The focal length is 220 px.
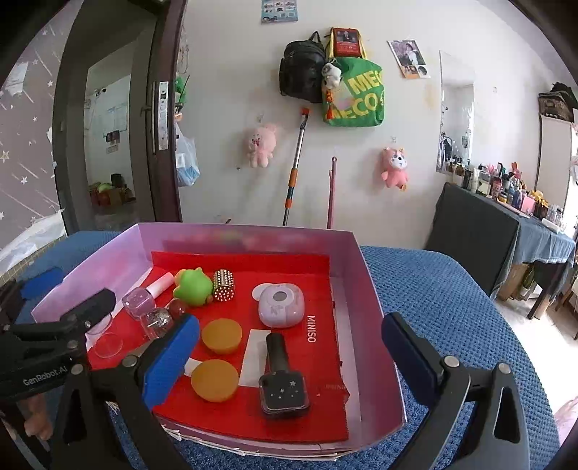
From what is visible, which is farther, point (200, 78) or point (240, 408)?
point (200, 78)

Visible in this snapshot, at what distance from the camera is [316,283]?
0.268 m

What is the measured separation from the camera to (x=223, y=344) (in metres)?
0.175

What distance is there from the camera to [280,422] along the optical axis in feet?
0.412

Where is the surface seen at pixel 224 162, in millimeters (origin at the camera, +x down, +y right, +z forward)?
(-522, -383, 1195)

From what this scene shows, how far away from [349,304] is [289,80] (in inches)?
42.82

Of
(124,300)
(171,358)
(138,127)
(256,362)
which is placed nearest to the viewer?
(171,358)

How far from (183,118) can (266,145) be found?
1.971 feet

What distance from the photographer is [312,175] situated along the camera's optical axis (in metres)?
1.194

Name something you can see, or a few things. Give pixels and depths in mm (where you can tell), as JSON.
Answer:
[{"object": "cluttered side table", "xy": [506, 231]}, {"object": "green frog toy", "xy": [193, 285], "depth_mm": 223}, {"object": "dark nail polish bottle", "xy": [282, 379], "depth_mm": 141}, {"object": "gold studded cylinder", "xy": [224, 285], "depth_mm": 236}, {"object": "blue textured cloth", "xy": [451, 307], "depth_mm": 231}, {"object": "lilac gadget", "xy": [281, 306], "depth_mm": 207}]

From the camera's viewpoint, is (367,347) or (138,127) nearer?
(367,347)

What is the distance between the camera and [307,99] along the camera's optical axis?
94.6 cm

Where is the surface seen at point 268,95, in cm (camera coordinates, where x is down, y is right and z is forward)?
(-85.1, -11.5, 99.5)

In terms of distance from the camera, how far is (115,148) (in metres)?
2.914

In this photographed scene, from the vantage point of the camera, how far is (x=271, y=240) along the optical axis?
0.896 feet

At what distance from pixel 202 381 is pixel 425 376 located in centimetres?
15.0

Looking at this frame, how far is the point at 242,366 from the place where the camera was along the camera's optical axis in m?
0.172

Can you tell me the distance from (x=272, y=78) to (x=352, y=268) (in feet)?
3.962
